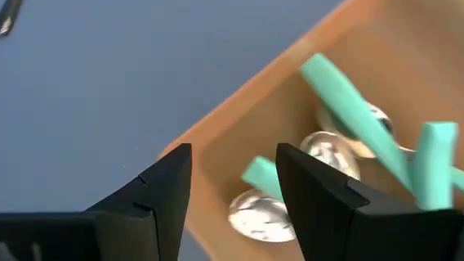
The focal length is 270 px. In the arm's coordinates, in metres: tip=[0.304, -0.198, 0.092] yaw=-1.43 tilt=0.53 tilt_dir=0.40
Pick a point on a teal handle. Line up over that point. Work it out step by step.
Teal handle: at (332, 85)
Going straight down, the gripper lands at: (246, 156)
Offset right in the image ≈ 0.056 m
Offset up in the image ≈ 0.046 m
Image right, in the arm's axes = (cos(yaw), sin(yaw)) = (cos(-1.43), sin(-1.43)) = (0.140, -0.990)
Image up, in the arm's axes = (-sin(yaw), cos(yaw)) = (0.990, 0.140)
Move = offset right × image right + offset up × image up = 0.056 × (0.140, -0.990) + 0.046 × (0.990, 0.140) = (0.053, -0.049) m
Goal = tip + move = (0.304, -0.198) + (0.053, -0.049) = (0.357, -0.247) m
Distance to move = √(0.053² + (-0.049)²) = 0.072 m
Lined up already (within 0.02 m)? 0.072 ≥ 0.02, so no
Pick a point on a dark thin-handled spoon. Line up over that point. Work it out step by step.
Dark thin-handled spoon: at (2, 24)
Going straight down, the gripper lands at: (246, 156)
Offset right in the image ≈ -0.211 m
Offset up in the image ≈ 0.115 m
Image right, in the arm's axes = (cos(yaw), sin(yaw)) = (cos(-1.43), sin(-1.43)) = (0.140, -0.990)
Image up, in the arm's axes = (-sin(yaw), cos(yaw)) = (0.990, 0.140)
Move = offset right × image right + offset up × image up = -0.211 × (0.140, -0.990) + 0.115 × (0.990, 0.140) = (0.084, 0.225) m
Goal = tip + move = (0.304, -0.198) + (0.084, 0.225) = (0.388, 0.027) m
Distance to move = √(0.084² + 0.225²) = 0.240 m
Lined up already (within 0.02 m)? 0.240 ≥ 0.02, so no
